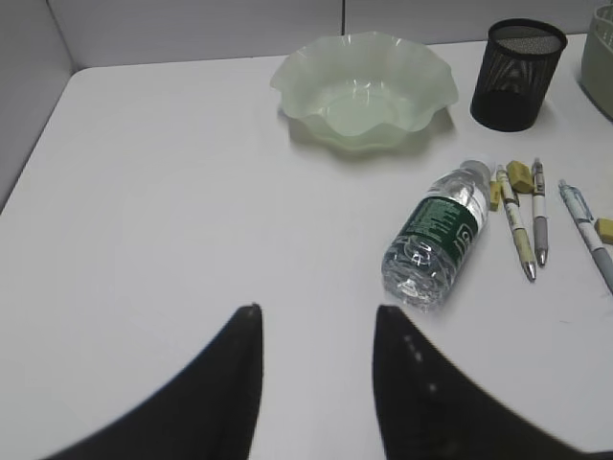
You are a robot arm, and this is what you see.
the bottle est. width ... 2.2 inches.
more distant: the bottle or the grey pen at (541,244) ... The grey pen.
